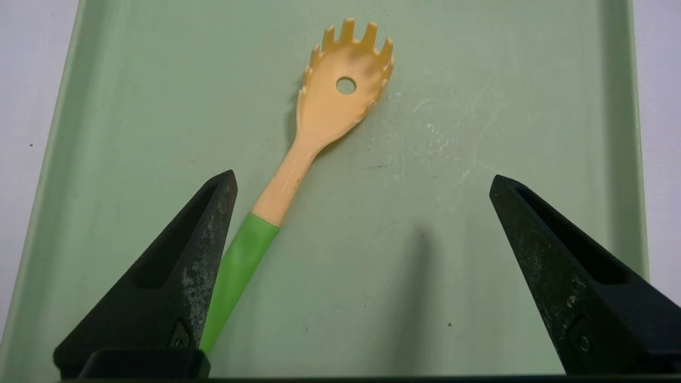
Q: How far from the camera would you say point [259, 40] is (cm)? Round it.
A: 17 cm.
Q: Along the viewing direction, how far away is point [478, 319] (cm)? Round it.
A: 16 cm.
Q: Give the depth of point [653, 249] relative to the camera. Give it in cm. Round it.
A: 17 cm.
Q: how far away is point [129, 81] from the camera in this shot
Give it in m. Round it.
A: 0.16 m.
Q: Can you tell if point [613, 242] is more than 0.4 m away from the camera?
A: No.
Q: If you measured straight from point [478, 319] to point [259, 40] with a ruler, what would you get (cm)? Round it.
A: 17 cm.
